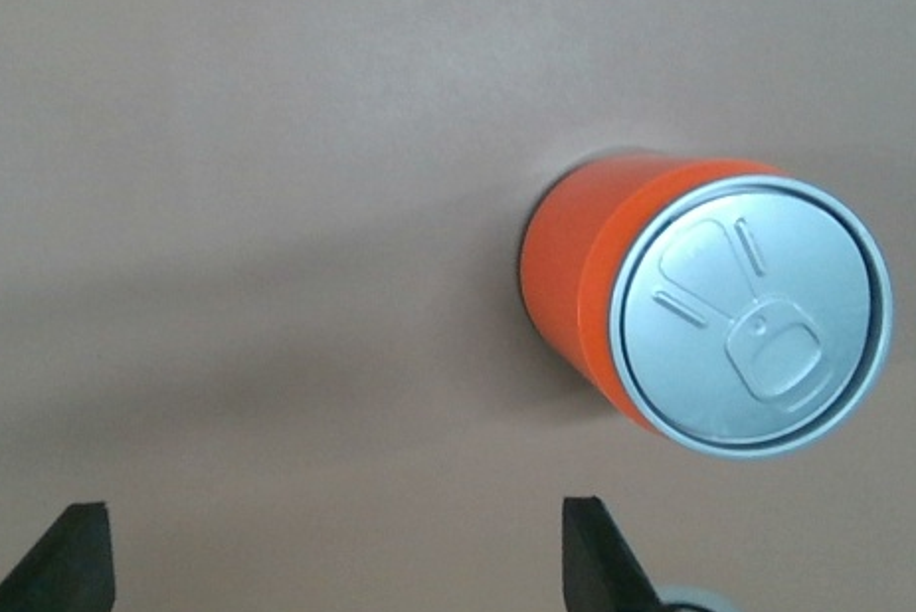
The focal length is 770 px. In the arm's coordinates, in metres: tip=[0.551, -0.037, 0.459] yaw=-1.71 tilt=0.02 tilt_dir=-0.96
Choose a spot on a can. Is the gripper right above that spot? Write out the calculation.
Can: at (715, 292)
Going straight down, the gripper lands at: (363, 243)
Offset right in the image: about 0.202 m
Offset up in the image: about -0.005 m
Image right, in the arm's axes = (cos(yaw), sin(yaw)) = (cos(-1.71), sin(-1.71)) = (-0.139, -0.990)
Image up, in the arm's axes = (-sin(yaw), cos(yaw)) = (0.990, -0.139)
Move = offset right * image right + offset up * image up = 0.202 * (-0.139, -0.990) + (-0.005) * (0.990, -0.139) = (-0.033, -0.199) m
Target = tip + move = (0.551, -0.037) + (-0.033, -0.199) = (0.518, -0.236) m
Distance to move = sqrt((-0.033)^2 + (-0.199)^2) = 0.202 m
Lined up (within 0.02 m)? 0.202 >= 0.02, so no
